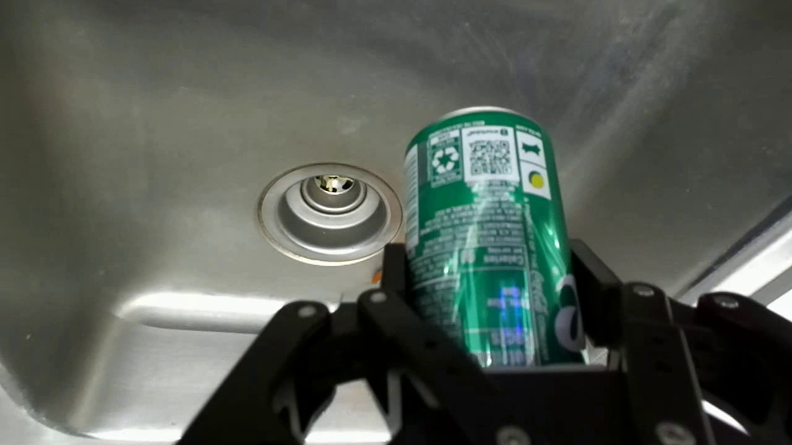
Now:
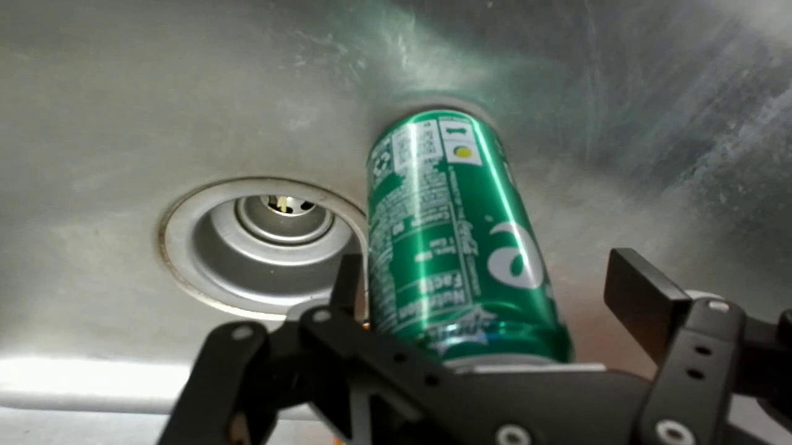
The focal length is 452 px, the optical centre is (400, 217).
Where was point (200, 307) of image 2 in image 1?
[279, 256]
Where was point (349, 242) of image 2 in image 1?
[377, 209]
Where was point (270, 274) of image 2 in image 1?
[323, 234]
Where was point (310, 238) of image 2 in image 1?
[350, 208]
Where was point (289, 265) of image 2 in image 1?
[335, 228]
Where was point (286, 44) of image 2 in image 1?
[344, 86]
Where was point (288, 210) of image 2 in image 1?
[334, 190]
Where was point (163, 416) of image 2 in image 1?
[253, 336]
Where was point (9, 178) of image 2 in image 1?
[180, 169]
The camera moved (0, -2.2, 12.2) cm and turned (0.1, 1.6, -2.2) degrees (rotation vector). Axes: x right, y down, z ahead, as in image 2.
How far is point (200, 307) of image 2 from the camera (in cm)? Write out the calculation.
Same point in image 1: (279, 256)
Lens distortion: small
Corrected for the turn = (279, 256) rotated by (-0.1, -1.6, 2.2) degrees = (264, 252)
Shift in x = 264 - 200 = 64 px
Pixels from centre = 264 - 400 = -136 px
Depth = (focal length × move right - pixels from centre × move ahead) / shift = (452 × 0 - (-136) × 12.2) / 64 = (0 - (-1659.2)) / 64 = 1659.2 / 64 = 25.9 cm
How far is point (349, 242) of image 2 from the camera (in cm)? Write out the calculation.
Same point in image 1: (377, 209)
Lens distortion: small
Corrected for the turn = (377, 209) rotated by (-0.1, -1.6, 2.2) degrees = (365, 209)
Shift in y = 209 - 242 = -33 px
Pixels from centre = 209 - 217 = -8 px
Depth = (focal length × move down - pixels from centre × move ahead) / shift = (452 × (-2.2) - (-8) × 12.2) / (-33) = (-994.4 - (-97.6)) / (-33) = -896.8 / (-33) = 27.2 cm
